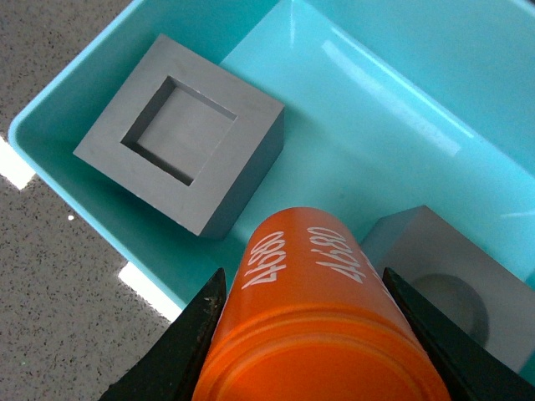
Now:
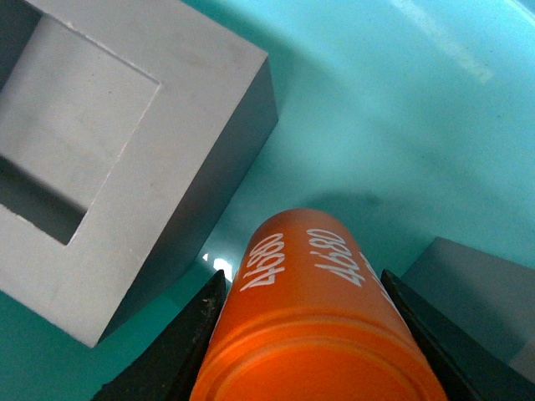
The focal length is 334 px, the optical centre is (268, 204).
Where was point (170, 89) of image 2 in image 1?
[242, 119]
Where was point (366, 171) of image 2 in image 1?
[336, 178]
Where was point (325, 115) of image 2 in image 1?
[311, 145]
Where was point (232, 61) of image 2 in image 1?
[269, 108]
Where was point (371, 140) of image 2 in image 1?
[338, 160]
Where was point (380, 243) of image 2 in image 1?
[346, 221]
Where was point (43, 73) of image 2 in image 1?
[173, 113]
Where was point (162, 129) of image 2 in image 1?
[237, 135]
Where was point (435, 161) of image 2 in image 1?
[376, 173]
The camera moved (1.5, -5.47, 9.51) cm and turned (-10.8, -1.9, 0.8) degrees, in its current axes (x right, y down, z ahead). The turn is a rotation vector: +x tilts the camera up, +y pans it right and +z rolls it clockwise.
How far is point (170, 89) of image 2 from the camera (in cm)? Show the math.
Same point in image 1: (242, 119)
Lens distortion: small
Without the rotation = (242, 119) rotated by (10.8, 1.9, -0.8) degrees = (250, 48)
Parallax in x = 250 − 170 = 80 px
Pixels from centre = 250 − 268 = -18 px
Depth = (focal length × move right − pixels from centre × move ahead) / parallax = (334 × 1.5 − (-18) × 9.51) / 80 = (501 − (-171.18)) / 80 = 672.18 / 80 = 8.4 cm
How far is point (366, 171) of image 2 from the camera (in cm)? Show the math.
Same point in image 1: (336, 178)
Lens distortion: small
Without the rotation = (336, 178) rotated by (10.8, 1.9, -0.8) degrees = (349, 111)
Parallax in y = 111 − 171 = -60 px
Pixels from centre = 111 − 204 = -93 px
Depth = (focal length × move down − pixels from centre × move ahead) / parallax = (334 × (-5.47) − (-93) × 9.51) / (-60) = (-1826.98 − (-884.43)) / (-60) = -942.55 / (-60) = 15.7 cm
